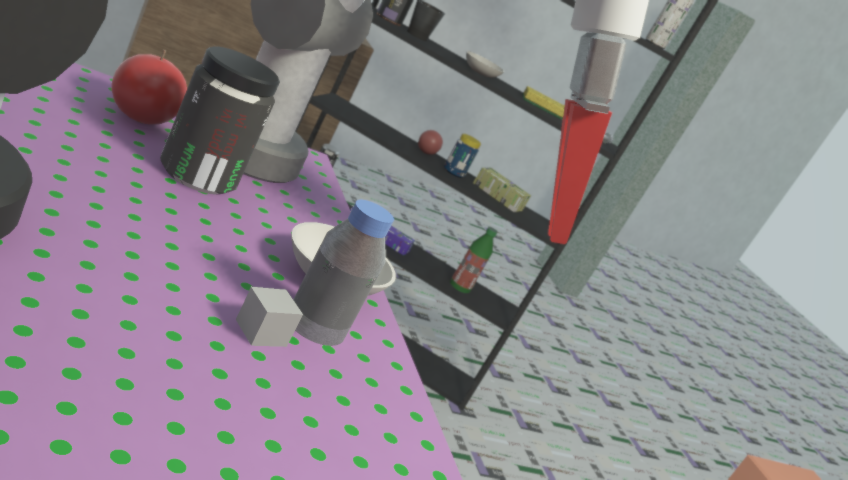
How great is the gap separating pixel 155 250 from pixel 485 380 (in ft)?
6.312

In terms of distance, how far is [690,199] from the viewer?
474.8 centimetres

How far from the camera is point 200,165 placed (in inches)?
27.61

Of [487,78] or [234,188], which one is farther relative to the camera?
[487,78]

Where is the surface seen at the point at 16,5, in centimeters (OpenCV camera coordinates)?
(-21.9, -12.6, 43.6)

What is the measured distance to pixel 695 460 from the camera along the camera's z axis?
2647 mm

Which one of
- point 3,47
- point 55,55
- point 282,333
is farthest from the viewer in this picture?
point 282,333

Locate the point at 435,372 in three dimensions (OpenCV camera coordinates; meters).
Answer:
(0.033, 0.376, 2.305)

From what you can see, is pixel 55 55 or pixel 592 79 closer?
pixel 55 55

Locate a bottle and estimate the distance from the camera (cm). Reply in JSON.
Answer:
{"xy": [343, 274], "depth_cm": 57.1}

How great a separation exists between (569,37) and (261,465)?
3558 millimetres

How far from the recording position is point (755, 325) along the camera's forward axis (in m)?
4.493

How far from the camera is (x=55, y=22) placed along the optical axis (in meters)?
0.462

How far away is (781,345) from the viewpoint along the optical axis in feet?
14.399

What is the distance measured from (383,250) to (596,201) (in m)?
2.920

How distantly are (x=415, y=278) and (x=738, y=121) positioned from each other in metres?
2.603

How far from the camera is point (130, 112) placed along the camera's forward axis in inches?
30.07

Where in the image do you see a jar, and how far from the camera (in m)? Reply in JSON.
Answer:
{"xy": [219, 121], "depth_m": 0.687}

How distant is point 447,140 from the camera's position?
3.791 metres
